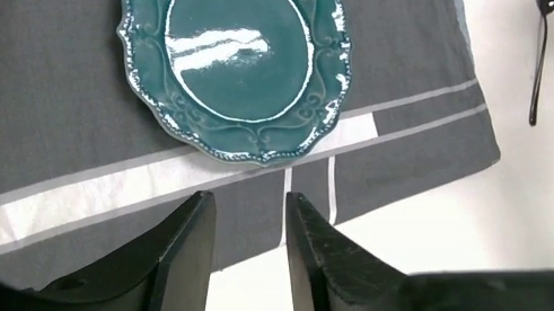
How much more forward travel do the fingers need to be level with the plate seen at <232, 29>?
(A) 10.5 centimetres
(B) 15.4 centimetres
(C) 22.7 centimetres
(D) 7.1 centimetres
(C)
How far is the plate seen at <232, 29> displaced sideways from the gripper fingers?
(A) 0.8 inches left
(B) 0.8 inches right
(A)
